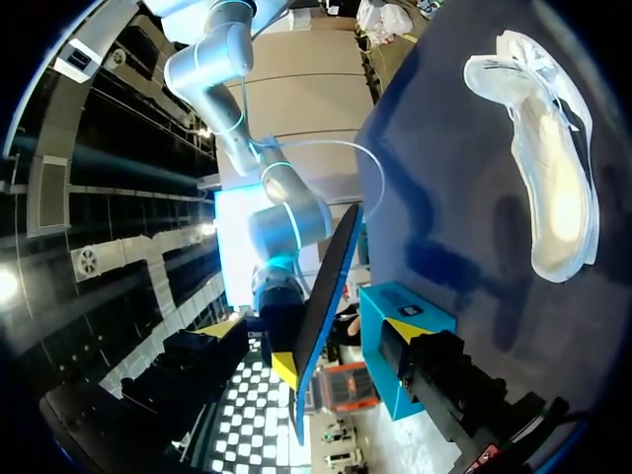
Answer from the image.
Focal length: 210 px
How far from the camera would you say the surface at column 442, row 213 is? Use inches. 15.6 inches.
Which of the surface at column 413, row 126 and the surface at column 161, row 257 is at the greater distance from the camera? The surface at column 161, row 257.
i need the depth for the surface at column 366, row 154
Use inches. 32.3 inches.
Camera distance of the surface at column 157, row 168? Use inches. 148.7 inches.
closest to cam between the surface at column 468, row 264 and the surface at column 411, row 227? The surface at column 468, row 264.
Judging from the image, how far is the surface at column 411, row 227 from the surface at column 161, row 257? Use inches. 211.8 inches.
